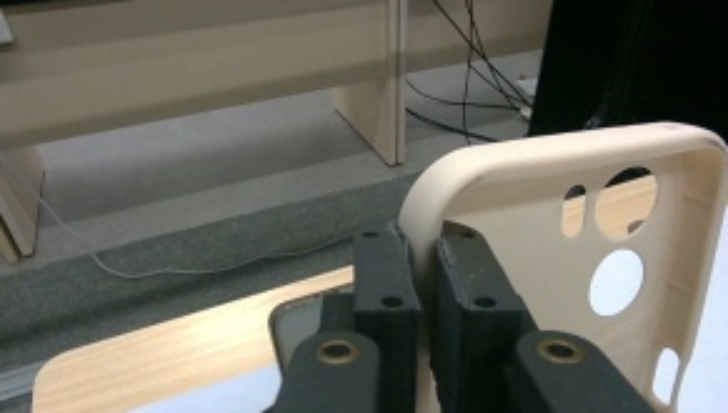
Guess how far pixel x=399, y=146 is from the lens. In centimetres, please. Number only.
190.4
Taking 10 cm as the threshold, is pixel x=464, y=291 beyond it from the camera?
No
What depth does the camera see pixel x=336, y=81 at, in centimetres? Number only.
171.2
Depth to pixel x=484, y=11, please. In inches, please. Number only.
67.8
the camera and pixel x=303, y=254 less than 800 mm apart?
No
